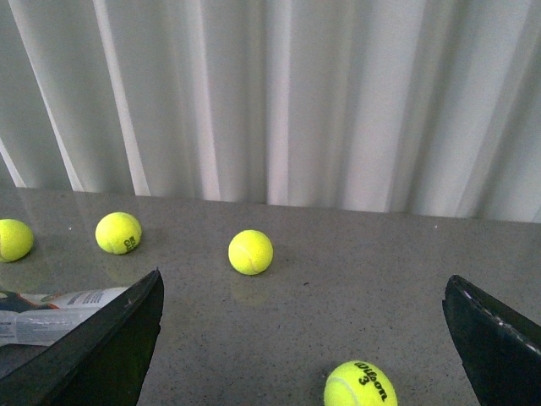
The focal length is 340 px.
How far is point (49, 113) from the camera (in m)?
0.65
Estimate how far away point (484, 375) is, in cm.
8.3
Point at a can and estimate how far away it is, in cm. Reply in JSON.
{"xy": [51, 312], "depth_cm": 36.9}
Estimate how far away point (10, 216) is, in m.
0.67
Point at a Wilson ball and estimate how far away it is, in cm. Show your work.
Location: (361, 385)
Edge pixels: (326, 383), (390, 383)
Apparent size = 390 - 326 = 64 px
True size ≈ 6.0 cm
Depth = focal length · true size / apparent size = 340 · 6.0 / 64 = 31.9 cm
